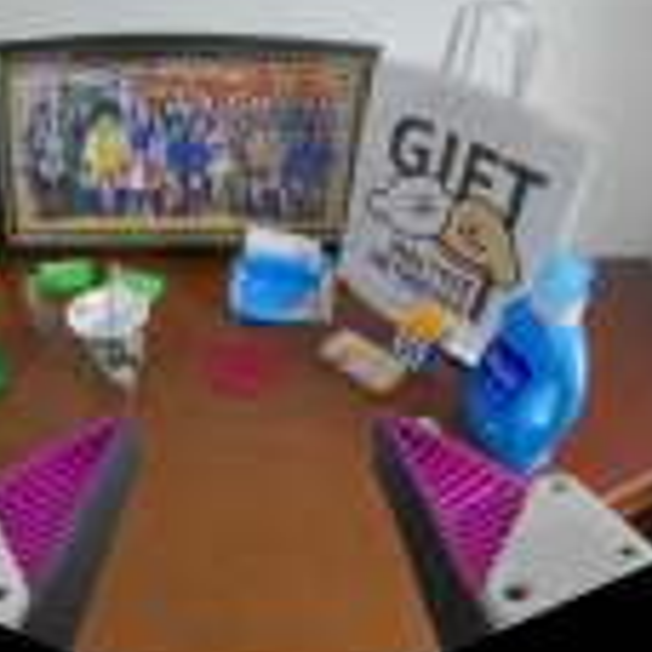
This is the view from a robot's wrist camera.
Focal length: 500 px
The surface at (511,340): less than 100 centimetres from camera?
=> Yes
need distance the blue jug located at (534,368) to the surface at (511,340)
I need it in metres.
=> 0.044 metres
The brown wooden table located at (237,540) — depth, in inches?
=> 17.4 inches
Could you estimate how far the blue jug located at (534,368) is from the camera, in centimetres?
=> 49.3 centimetres
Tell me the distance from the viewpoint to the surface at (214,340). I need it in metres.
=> 0.652 metres
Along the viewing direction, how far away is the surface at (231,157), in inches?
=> 28.7 inches
